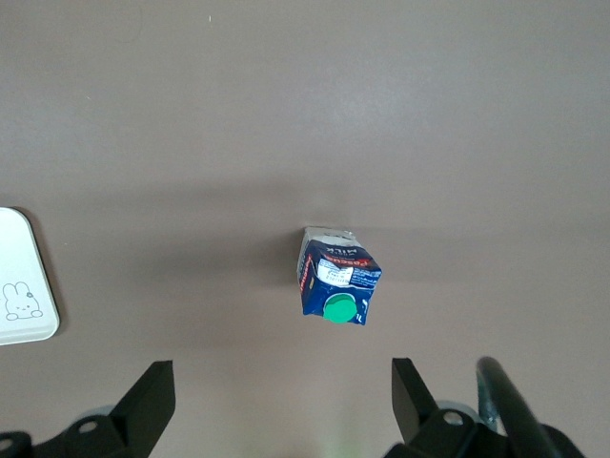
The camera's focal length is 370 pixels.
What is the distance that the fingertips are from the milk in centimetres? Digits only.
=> 20.7
